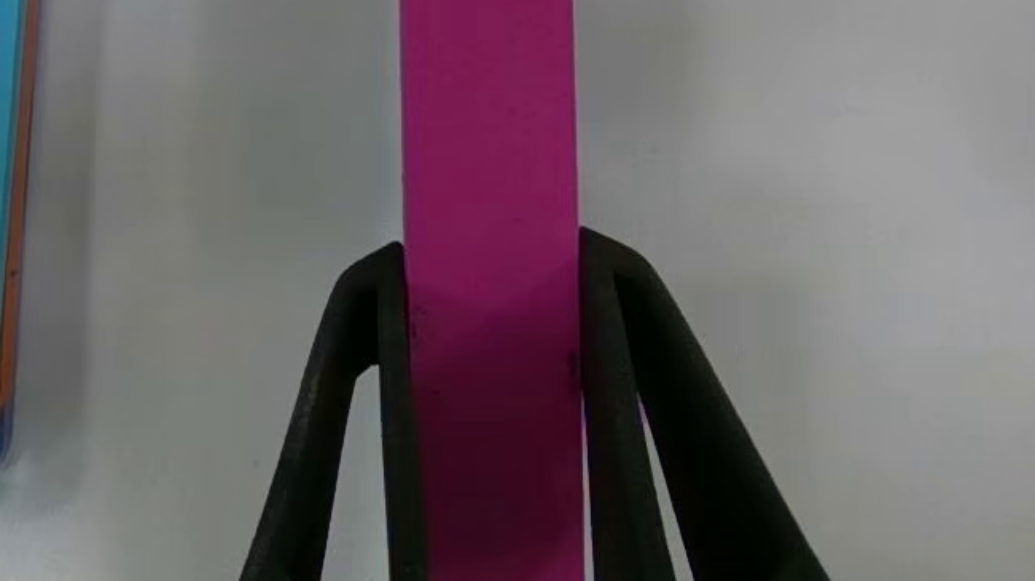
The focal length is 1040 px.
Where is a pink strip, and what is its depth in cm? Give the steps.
Location: (489, 97)
Edge pixels: (407, 275), (577, 271)
Apparent size = √((577 - 407)² + (275 - 271)²) = 170 px
Actual size ≈ 2.0 cm
Distance from the camera = focal length × actual size / apparent size = 1040 × 2.0 / 170 = 12.2 cm
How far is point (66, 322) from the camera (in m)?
0.15
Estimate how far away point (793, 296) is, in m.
0.15
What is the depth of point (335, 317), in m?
0.12
